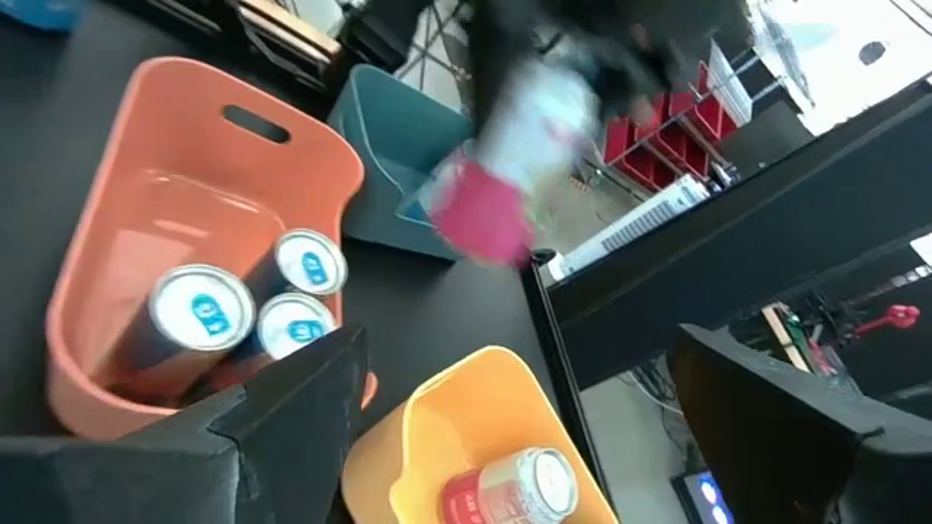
> Would getting the silver-topped soda can near (192, 320) to the white can near (516, 492) involve moving it closer to the camera or farther from the camera?
Farther.
> In this photo, with respect to the white can near (516, 492), does the silver-topped soda can near (192, 320) appear left or right?
Left.
> To reach the silver-topped soda can near (192, 320) in this image, which way should the white can near (516, 492) go vertically?
Up.
